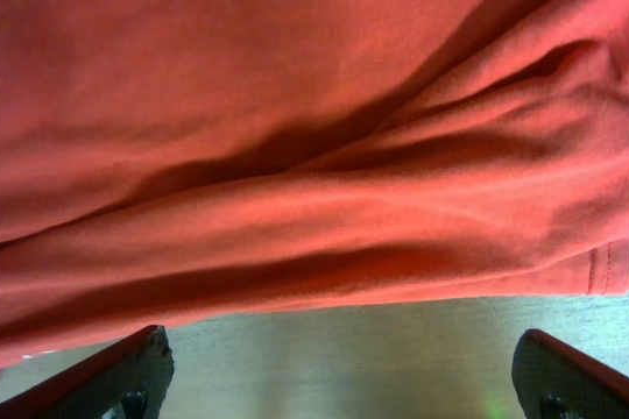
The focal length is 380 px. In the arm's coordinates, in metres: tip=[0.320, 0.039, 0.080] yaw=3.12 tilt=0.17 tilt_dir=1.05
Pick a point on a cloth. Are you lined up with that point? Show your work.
Cloth: at (292, 155)
Where the gripper would land: (358, 191)
Gap right in the picture: about -0.029 m
Gap up in the picture: about 0.008 m
Picture right, in the arm's axes = (cos(yaw), sin(yaw)) = (cos(3.12), sin(3.12)) = (-1.000, 0.022)
Picture up, in the arm's axes = (-sin(yaw), cos(yaw)) = (-0.022, -1.000)
Move = gap right * picture right + gap up * picture up = -0.029 * (-1.000, 0.022) + 0.008 * (-0.022, -1.000) = (0.029, -0.009) m
New position = tip + move = (0.320, 0.039) + (0.029, -0.009) = (0.349, 0.030) m
Length of the move = sqrt(0.029^2 + (-0.009)^2) = 0.030 m
Lined up (within 0.02 m)? 0.030 >= 0.02, so no
